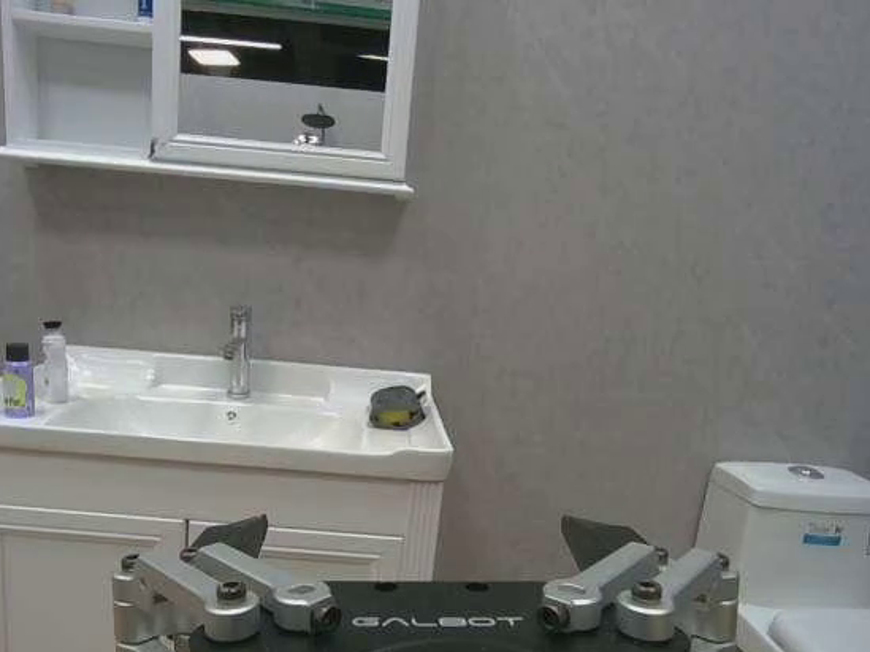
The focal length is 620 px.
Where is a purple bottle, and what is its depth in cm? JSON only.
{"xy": [18, 373], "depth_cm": 100.2}
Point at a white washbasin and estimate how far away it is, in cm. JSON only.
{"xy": [151, 405], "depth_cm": 123.5}
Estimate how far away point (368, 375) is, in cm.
133.5
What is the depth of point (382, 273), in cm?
132.0
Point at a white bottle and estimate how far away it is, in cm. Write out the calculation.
Position in the image: (53, 345)
Opposite edges: (52, 320), (57, 403)
Size in pixels = sqrt((57 - 52)^2 + (403 - 320)^2) = 83 px
True size: about 15.1 cm
Depth = focal length * true size / size in pixels = 620 * 15.1 / 83 = 112.8 cm
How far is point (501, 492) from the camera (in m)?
1.42
